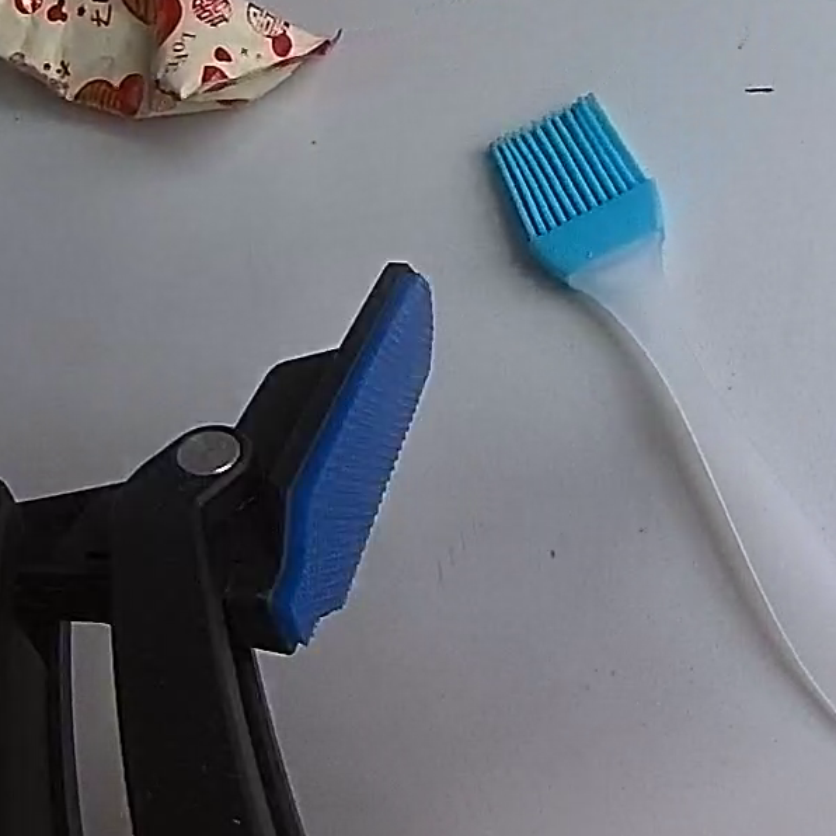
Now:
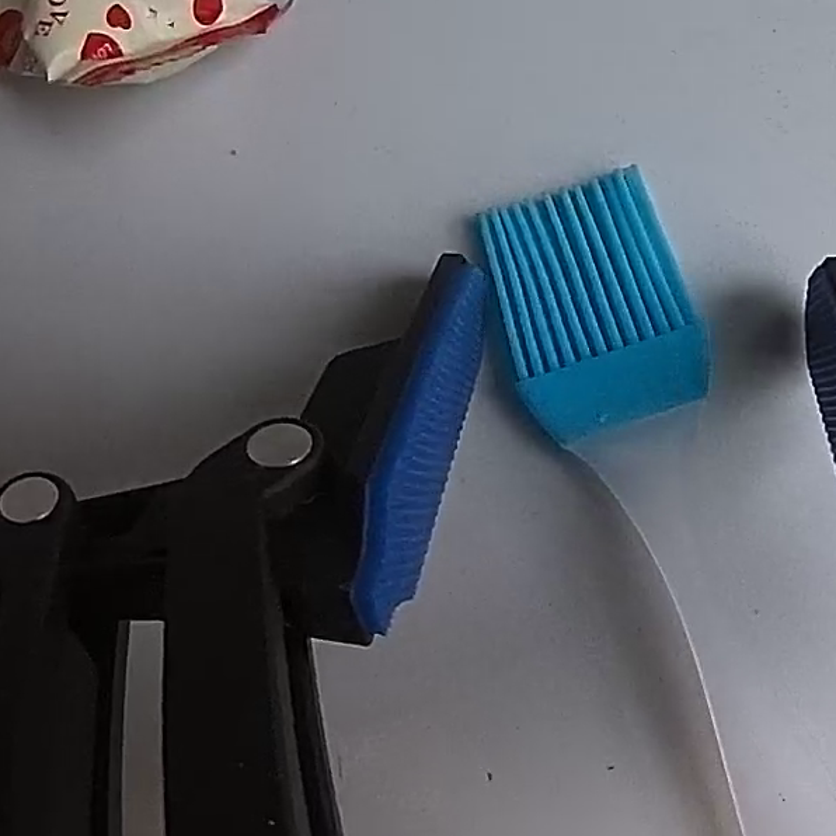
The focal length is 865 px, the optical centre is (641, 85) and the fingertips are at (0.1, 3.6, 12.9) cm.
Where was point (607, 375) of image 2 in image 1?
[592, 224]
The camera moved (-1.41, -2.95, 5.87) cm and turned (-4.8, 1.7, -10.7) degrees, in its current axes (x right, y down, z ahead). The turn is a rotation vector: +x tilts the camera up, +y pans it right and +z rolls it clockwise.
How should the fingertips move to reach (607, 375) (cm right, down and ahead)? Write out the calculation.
Same point in image 1: (592, 224)
Lens distortion: small
Corrected for the turn = (592, 224) rotated by (4.8, -1.7, 10.7) degrees = (549, 137)
Parallax in y = 137 - 375 = -238 px
Pixels from centre = 137 - 85 = 52 px
Depth = (focal length × move down - pixels from centre × move ahead) / parallax = (865 × (-2.95) - 52 × 5.87) / (-238) = (-2551.75 - 305.24) / (-238) = -2856.99 / (-238) = 12.0 cm
Right of the camera ≈ -0.5 cm
Down from the camera ≈ 4.2 cm
Offset = (right, down, depth) - fingertips = (-0.5, 4.2, 12.0) - (0.1, 3.6, 12.9) = (-0.6, 0.6, -0.9) cm
Between the fingers? yes
